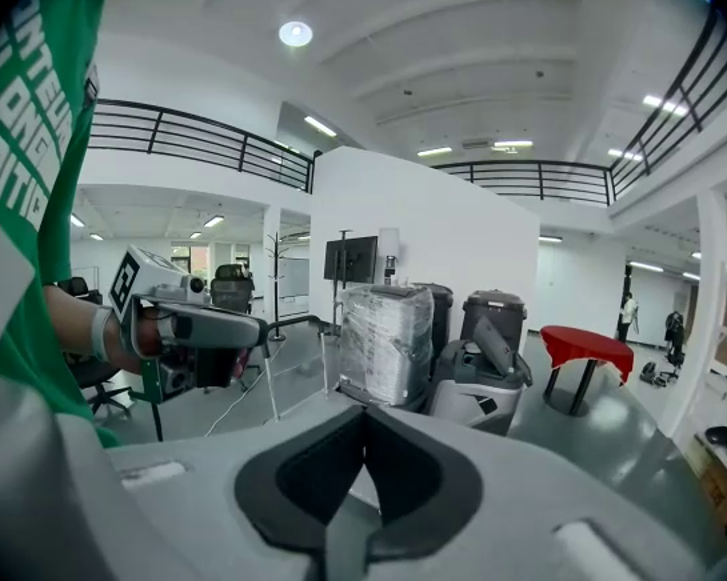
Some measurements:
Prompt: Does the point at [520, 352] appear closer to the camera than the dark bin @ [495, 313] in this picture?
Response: nope

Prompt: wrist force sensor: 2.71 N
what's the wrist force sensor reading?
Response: the wrist force sensor reads 2.71 N.

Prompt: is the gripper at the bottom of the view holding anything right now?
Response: no, the black gripper fingers aren't holding anything.

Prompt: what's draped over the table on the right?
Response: a red cloth

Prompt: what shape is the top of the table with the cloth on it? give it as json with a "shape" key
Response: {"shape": "round"}

